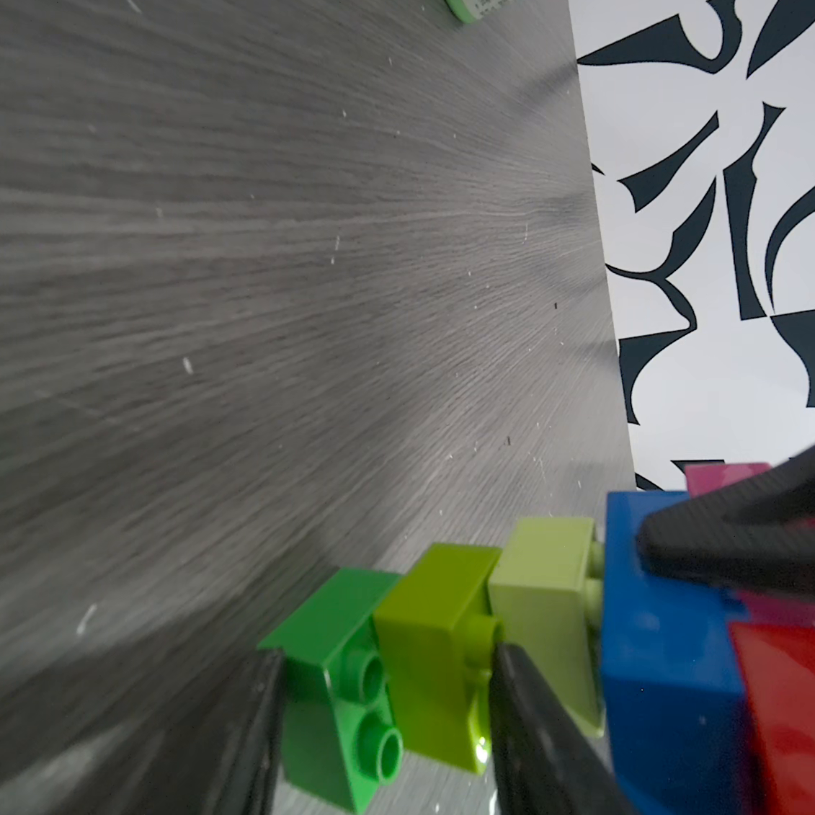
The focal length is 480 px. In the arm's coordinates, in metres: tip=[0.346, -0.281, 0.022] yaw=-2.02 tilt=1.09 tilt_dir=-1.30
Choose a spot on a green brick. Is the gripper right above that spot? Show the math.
Green brick: at (328, 707)
Going straight down, the gripper lands at: (370, 678)
Error right in the picture ≈ -0.017 m
Error up in the picture ≈ 0.001 m
Picture right, in the arm's axes = (cos(yaw), sin(yaw)) = (cos(-2.02), sin(-2.02)) = (-0.434, -0.901)
Picture up, in the arm's axes = (-sin(yaw), cos(yaw)) = (0.901, -0.434)
Move = error right × picture right + error up × picture up = -0.017 × (-0.434, -0.901) + 0.001 × (0.901, -0.434) = (0.008, 0.015) m
Goal = tip + move = (0.346, -0.281) + (0.008, 0.015) = (0.354, -0.266) m
Length of the move = √(0.008² + 0.015²) = 0.017 m
Lined up (within 0.02 m)? 0.017 < 0.02, so yes
